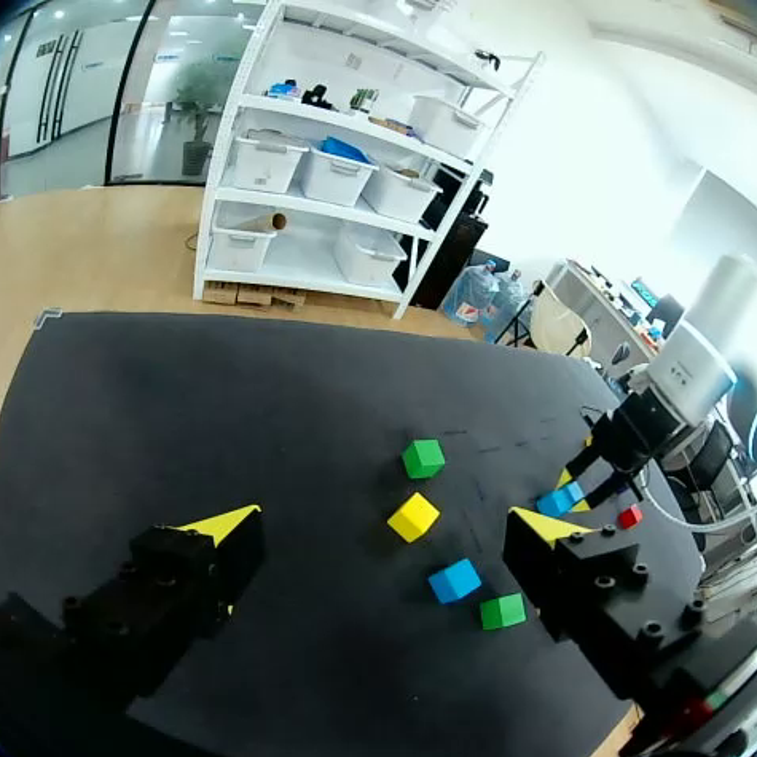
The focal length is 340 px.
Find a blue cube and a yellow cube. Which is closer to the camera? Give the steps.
Blue cube: at (458, 580), depth ≈ 25.0 cm
Yellow cube: at (416, 513), depth ≈ 28.2 cm
Compare the depths: 25.0 < 28.2
Closer: blue cube
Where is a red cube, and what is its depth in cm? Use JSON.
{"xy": [631, 517], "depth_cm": 41.4}
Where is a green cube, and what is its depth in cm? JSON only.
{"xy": [504, 612], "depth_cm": 24.0}
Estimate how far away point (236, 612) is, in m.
0.19
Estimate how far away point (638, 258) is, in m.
2.65
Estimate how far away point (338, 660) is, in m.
0.19
